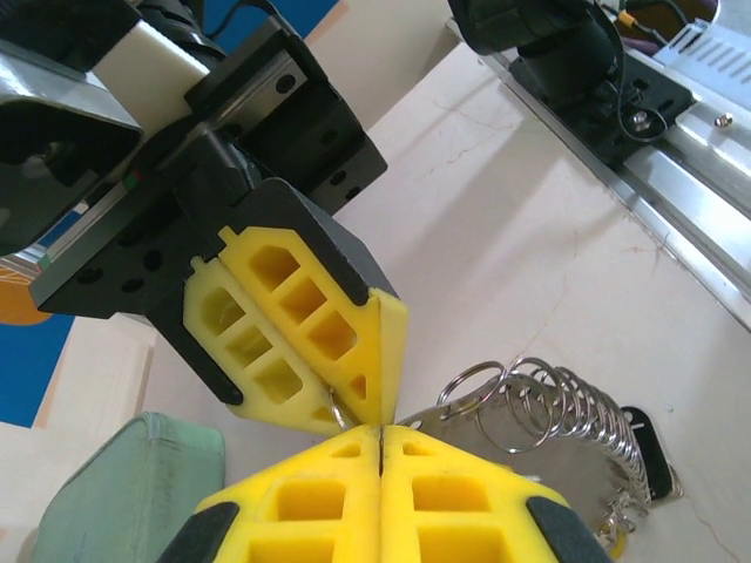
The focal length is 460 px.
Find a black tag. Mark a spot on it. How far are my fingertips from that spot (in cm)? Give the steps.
Where the fingertips would meet: at (383, 452), depth ~ 9.4 cm
Black tag: at (653, 452), depth ~ 23.9 cm
Ahead = object depth - fingertip depth = 23.9 - 9.4 = 14.5 cm
Right of the fingertips ~ 14.3 cm
Down from the fingertips ~ 5.5 cm
Total distance = sqrt(ahead**2 + right**2 + down**2) = sqrt(14.5**2 + 14.3**2 + 5.5**2) = 21.1 cm
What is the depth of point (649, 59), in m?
0.37
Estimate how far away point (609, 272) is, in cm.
30.7
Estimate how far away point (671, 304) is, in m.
0.27
